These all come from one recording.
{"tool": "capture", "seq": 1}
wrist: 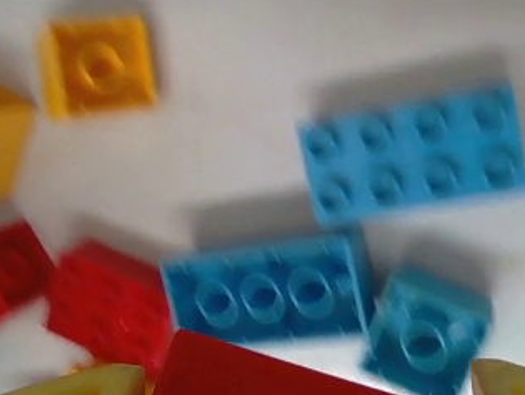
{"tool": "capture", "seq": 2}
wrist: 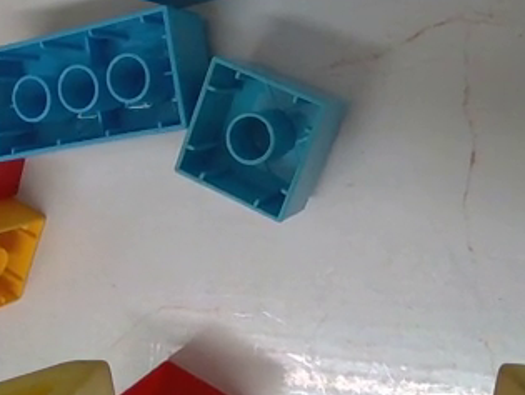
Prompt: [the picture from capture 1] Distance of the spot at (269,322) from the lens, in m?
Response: 0.211 meters

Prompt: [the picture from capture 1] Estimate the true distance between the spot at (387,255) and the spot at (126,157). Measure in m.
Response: 0.100 meters

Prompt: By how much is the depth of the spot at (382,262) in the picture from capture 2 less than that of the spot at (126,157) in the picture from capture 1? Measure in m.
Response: 0.065 meters

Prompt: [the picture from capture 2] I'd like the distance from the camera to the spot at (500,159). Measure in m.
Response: 0.161 meters

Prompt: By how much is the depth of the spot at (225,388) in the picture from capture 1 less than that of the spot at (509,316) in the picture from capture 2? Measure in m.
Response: 0.080 meters

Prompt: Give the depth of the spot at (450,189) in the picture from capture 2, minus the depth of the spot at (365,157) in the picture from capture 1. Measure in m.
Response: -0.026 meters

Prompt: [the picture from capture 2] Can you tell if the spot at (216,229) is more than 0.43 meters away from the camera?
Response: no

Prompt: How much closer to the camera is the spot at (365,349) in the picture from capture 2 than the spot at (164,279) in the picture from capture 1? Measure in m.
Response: 0.036 meters

